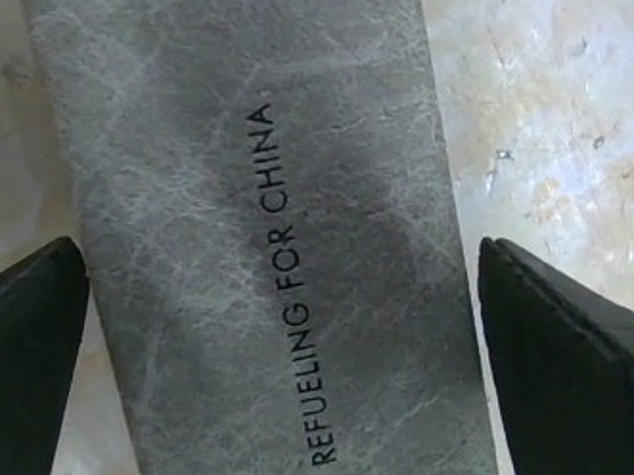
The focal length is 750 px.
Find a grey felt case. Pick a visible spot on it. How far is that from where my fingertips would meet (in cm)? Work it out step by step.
Where the fingertips would meet: at (282, 260), depth ~ 14.9 cm
Grey felt case: at (223, 4), depth ~ 12.3 cm
Ahead = object depth - fingertip depth = 12.3 - 14.9 = -2.6 cm
Right of the fingertips ~ -1.0 cm
Down from the fingertips ~ -4.5 cm
Distance = sqrt(ahead**2 + right**2 + down**2) = sqrt((-2.6)**2 + (-1.0)**2 + (-4.5)**2) = 5.3 cm
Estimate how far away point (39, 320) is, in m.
0.123
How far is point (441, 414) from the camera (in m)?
0.137
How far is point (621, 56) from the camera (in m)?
0.164
